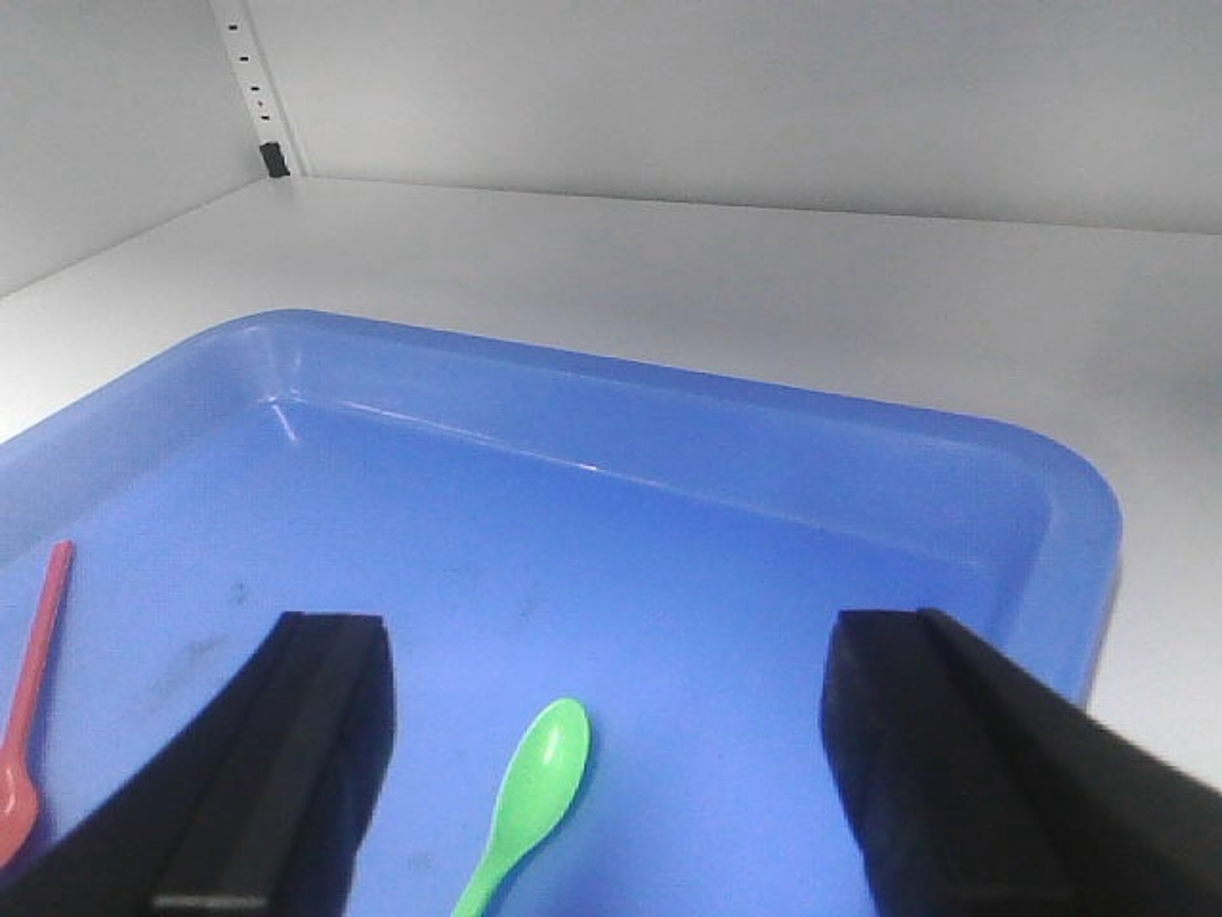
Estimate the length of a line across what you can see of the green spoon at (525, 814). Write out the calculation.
Actual size ≈ 1.3 cm
Edge pixels: (498, 801), (553, 827)
Apparent size = √((553 − 498)² + (827 − 801)²) = 61 px
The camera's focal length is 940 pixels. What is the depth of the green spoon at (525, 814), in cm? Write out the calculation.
Depth = focal length × actual size / apparent size = 940 × 1.3 / 61 = 20.0 cm
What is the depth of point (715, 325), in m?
0.376
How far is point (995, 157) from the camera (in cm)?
40.3
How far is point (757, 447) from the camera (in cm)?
26.7
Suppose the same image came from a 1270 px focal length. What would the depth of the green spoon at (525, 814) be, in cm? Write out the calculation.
Depth = focal length × actual size / apparent size = 1270 × 1.3 / 61 = 27.1 cm
